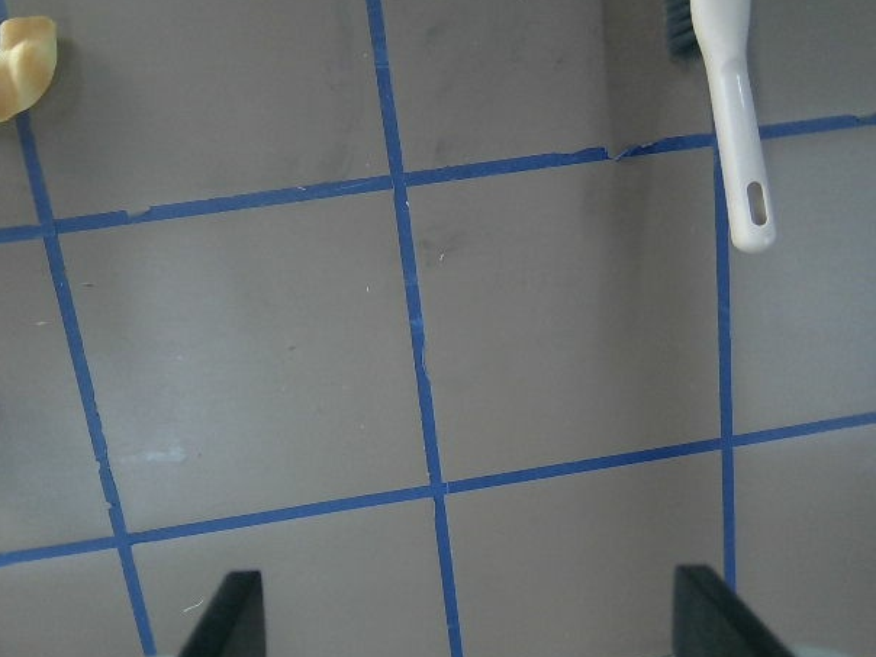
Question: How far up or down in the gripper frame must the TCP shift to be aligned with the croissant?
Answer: Up: 197 millimetres.

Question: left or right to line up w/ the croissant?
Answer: Left.

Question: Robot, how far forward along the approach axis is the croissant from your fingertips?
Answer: 274 millimetres.

